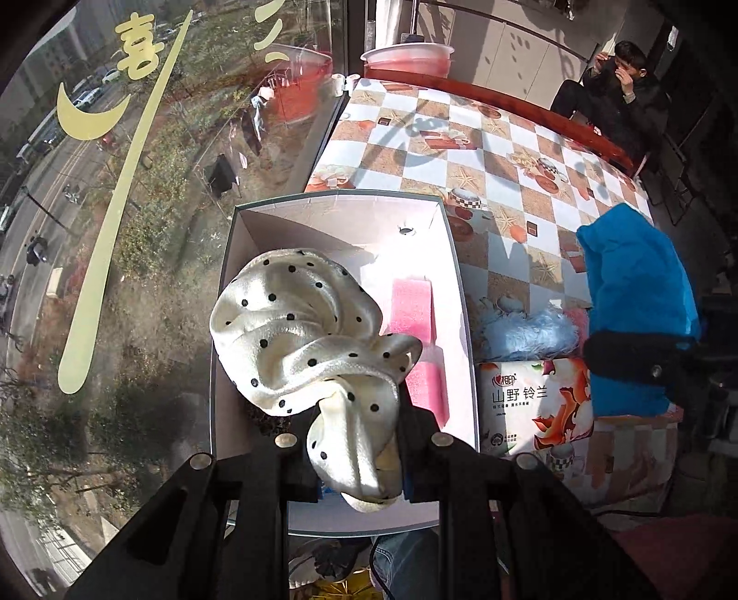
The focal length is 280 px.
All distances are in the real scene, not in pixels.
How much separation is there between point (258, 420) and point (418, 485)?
0.719 feet

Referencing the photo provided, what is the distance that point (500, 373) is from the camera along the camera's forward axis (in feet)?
0.772

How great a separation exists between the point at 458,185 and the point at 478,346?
25.0 centimetres

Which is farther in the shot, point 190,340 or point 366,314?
point 190,340

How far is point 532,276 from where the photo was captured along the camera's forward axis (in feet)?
1.111

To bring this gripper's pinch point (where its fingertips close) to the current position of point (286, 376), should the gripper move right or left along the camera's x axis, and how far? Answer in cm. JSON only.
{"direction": "left", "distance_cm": 2.0}

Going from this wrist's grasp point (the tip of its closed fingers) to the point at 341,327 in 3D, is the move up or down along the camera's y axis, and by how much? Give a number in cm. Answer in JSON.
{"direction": "up", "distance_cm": 3.0}

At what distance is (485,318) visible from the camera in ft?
1.043

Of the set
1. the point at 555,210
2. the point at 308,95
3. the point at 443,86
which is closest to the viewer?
the point at 555,210

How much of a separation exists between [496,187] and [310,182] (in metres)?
0.290

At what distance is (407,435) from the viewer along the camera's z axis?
0.079 metres

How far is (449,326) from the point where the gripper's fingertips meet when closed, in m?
0.150

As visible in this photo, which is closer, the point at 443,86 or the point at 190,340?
the point at 443,86

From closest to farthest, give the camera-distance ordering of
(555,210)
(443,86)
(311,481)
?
1. (311,481)
2. (555,210)
3. (443,86)

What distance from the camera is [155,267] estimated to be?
1.132 meters

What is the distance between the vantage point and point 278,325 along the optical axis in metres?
0.078

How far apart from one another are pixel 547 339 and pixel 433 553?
37.7cm

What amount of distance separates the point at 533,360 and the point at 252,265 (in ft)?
0.866

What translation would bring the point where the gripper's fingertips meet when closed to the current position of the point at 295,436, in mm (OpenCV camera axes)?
(-19, 0, -55)

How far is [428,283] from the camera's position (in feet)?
1.001

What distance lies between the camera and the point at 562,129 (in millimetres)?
629

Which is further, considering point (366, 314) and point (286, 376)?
point (366, 314)

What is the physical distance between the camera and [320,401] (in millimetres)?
71

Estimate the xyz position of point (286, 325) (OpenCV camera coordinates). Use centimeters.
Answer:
(-2.1, 0.3, 7.9)

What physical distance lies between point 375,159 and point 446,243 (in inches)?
9.15

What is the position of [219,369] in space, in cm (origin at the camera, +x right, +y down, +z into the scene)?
(-11.4, 4.4, 20.5)

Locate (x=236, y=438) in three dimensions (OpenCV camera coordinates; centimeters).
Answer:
(-11.0, 10.9, 21.5)
